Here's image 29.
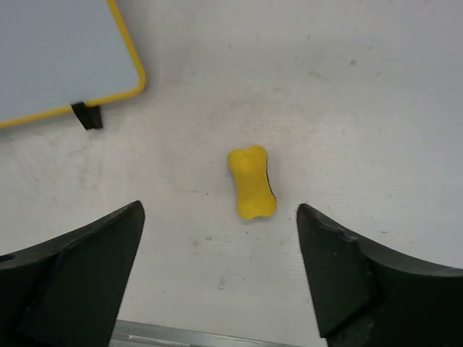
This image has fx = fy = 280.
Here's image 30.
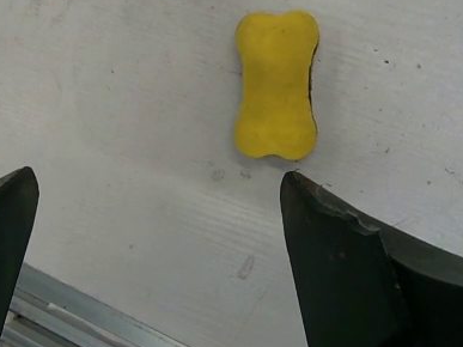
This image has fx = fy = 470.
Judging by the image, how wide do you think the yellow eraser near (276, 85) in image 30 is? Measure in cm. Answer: 3.3 centimeters
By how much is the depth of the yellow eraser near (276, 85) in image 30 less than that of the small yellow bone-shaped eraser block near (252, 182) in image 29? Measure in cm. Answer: 5.1 centimeters
